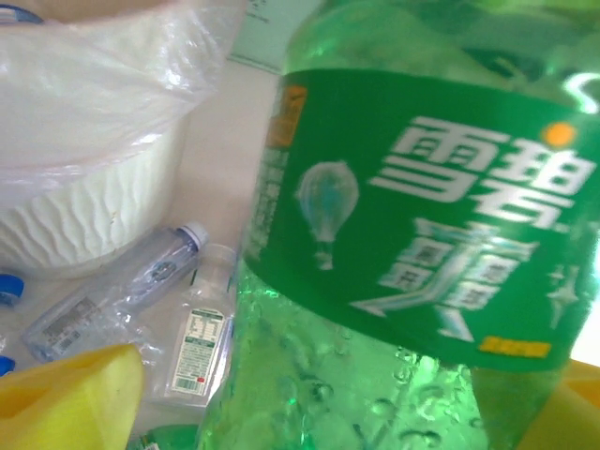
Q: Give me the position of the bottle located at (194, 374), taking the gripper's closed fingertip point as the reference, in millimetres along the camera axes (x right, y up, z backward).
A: -92, -93, -218
